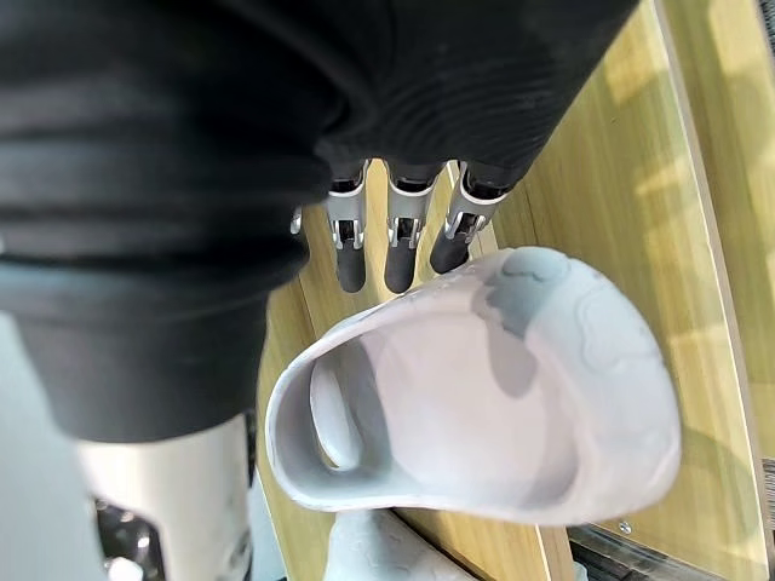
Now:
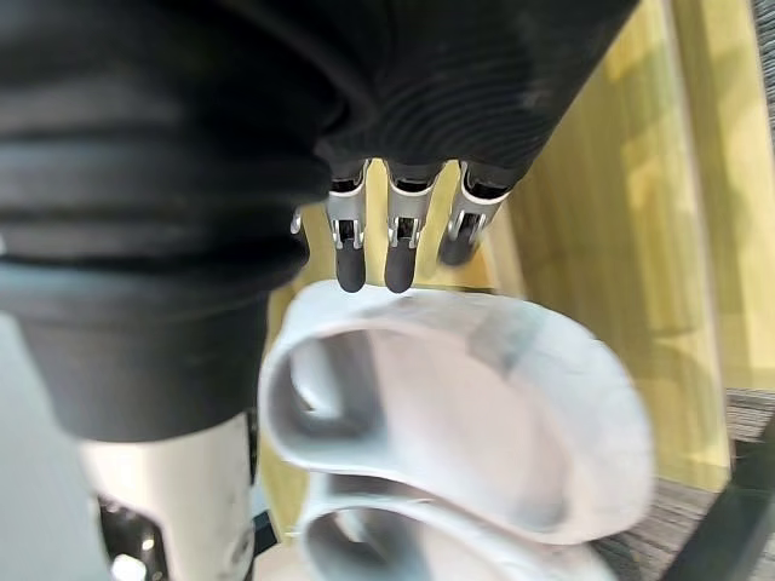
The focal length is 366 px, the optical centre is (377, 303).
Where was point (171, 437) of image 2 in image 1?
on the gripper
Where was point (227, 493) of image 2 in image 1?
on the gripper
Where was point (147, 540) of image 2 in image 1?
on the gripper
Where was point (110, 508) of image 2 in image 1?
on the gripper
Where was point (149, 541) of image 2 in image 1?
on the gripper
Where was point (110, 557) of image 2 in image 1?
on the gripper
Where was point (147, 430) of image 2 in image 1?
on the gripper
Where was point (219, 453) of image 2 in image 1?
on the gripper
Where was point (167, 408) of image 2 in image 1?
on the gripper
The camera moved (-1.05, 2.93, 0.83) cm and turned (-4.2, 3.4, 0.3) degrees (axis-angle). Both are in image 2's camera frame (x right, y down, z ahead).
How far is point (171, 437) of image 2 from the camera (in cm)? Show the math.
In image 1: it moves with the camera, so can't triangulate
Depth ≈ 5.1 cm
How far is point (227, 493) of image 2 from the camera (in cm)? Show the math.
In image 1: it moves with the camera, so can't triangulate
Depth ≈ 6.0 cm
